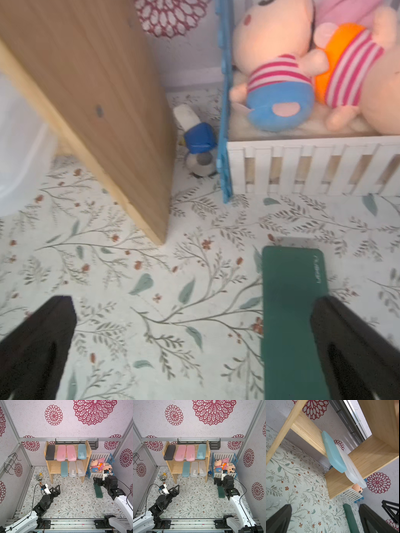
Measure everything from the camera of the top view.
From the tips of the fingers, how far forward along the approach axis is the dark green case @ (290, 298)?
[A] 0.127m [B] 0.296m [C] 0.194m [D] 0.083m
A
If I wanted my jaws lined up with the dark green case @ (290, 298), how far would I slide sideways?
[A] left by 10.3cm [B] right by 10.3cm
B
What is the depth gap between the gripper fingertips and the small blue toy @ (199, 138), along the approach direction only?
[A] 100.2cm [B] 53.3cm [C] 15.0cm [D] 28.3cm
D
